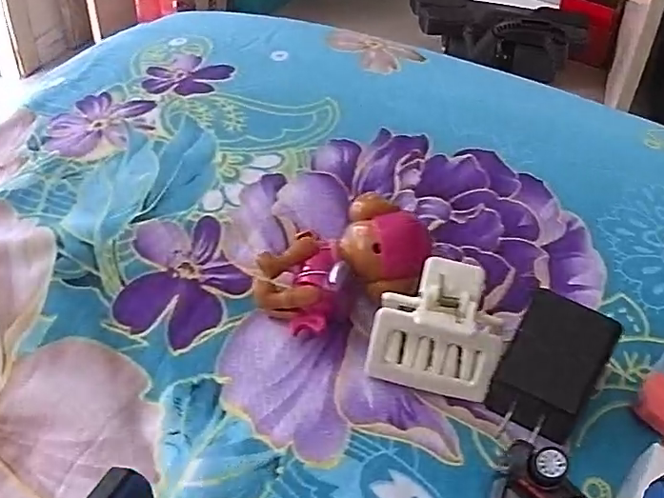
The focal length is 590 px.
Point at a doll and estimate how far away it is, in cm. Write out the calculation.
Pixel: (379, 251)
Edge pixels: (272, 311), (421, 223)
Apparent size = sqrt((421 - 272)^2 + (311 - 223)^2) = 173 px
Physical size ≈ 7.5 cm
Distance = focal length * physical size / apparent size = 590 * 7.5 / 173 = 25.6 cm
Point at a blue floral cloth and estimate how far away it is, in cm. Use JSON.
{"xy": [46, 320], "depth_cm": 23.5}
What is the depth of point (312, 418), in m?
0.23
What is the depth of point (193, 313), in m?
0.25
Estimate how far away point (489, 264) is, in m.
0.29
